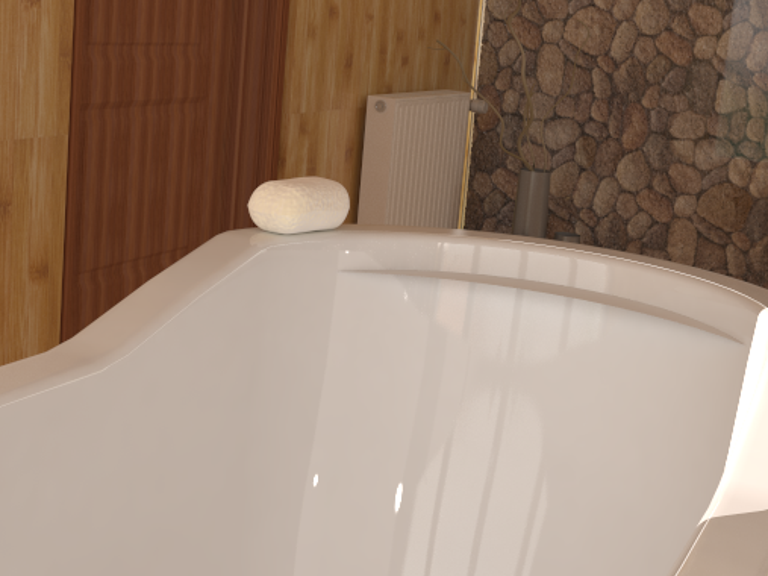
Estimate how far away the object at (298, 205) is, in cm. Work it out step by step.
Edge pixels: (248, 209), (349, 199)
Real span: about 14.7 cm
Span in pixels = sqrt((349 - 248)^2 + (209 - 199)^2) = 101 px
Focal length: about 1340 px
Depth = focal length * real span / span in pixels = 1340 * 14.7 / 101 = 195.0 cm
